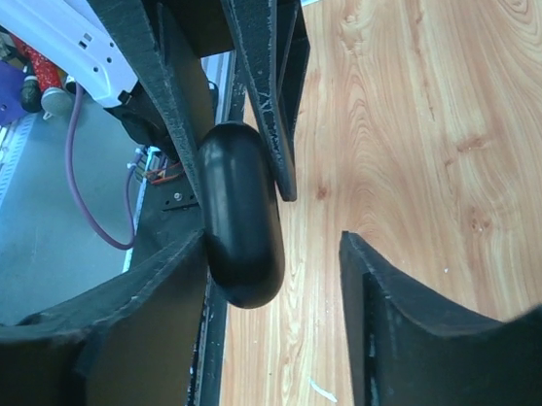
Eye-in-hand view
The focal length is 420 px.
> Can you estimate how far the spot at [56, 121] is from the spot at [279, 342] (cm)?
65.6 centimeters
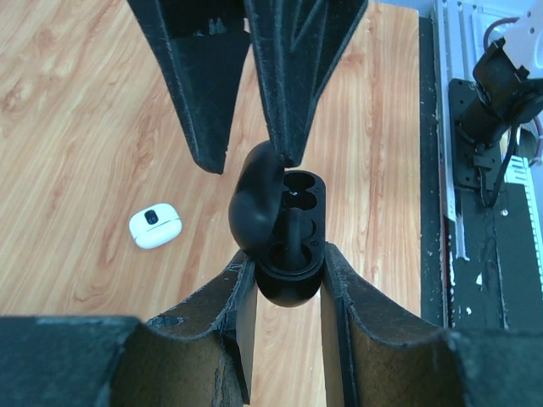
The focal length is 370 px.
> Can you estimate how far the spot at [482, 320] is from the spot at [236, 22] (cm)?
42.2 centimeters
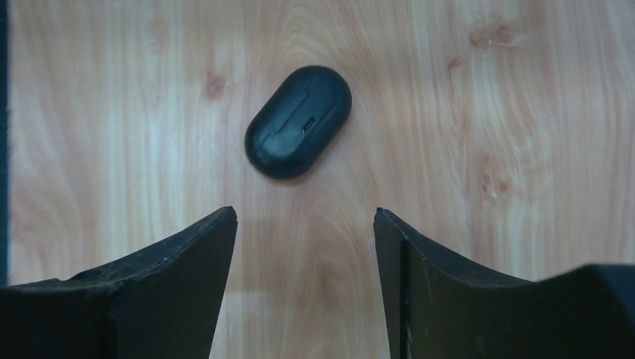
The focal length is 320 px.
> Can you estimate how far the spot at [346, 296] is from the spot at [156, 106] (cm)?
15.2 centimeters
